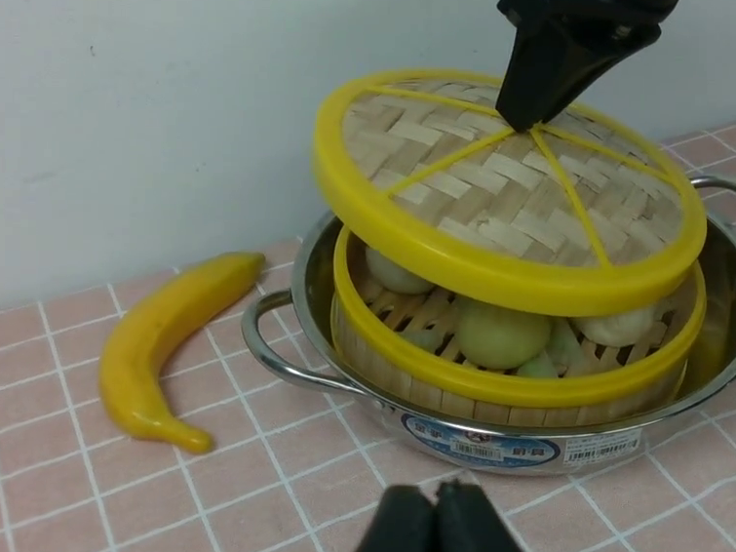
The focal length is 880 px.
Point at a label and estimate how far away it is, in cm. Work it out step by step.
Location: (599, 449)
Opposite edges: (565, 454), (641, 442)
Apparent span = sqrt((641 - 565)**2 + (454 - 442)**2) = 77 px
True span ~ 4.0 cm
Distance from the camera = focal length * true span / apparent span = 880 * 4.0 / 77 = 45.7 cm
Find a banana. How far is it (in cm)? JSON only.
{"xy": [204, 290], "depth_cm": 57.7}
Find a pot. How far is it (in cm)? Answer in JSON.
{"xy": [482, 446], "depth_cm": 43.8}
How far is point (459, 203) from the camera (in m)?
0.417
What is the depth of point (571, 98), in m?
0.450
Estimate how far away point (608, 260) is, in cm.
40.8
